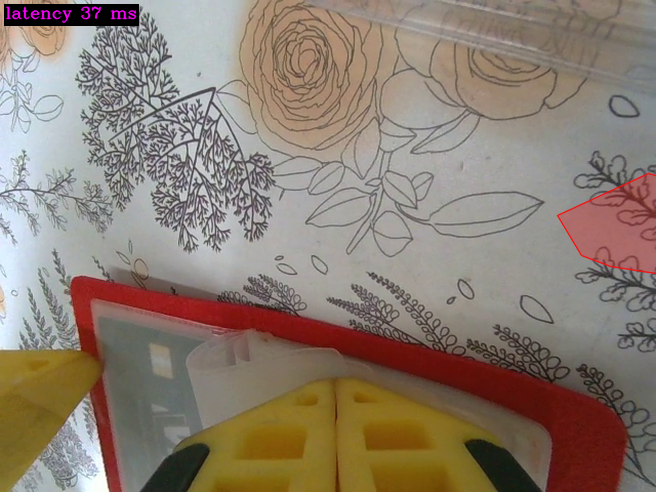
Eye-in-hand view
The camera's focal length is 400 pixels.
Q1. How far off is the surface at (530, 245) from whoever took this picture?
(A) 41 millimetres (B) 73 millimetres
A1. B

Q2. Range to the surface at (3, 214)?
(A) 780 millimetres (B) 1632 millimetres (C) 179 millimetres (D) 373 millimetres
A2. C

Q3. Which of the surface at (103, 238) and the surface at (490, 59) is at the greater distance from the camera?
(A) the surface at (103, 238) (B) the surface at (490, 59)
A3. A

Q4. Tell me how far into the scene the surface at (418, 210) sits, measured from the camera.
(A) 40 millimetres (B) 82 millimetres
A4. B

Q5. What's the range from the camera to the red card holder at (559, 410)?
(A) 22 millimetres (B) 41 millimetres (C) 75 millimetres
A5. C

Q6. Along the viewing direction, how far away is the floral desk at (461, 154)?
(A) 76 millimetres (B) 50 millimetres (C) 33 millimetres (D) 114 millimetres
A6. A

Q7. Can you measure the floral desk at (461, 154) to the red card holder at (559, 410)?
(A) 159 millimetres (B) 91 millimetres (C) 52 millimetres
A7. C

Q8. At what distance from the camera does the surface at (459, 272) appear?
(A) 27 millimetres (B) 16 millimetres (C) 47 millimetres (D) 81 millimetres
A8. D

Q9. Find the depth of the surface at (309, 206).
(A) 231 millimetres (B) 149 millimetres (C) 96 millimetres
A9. C

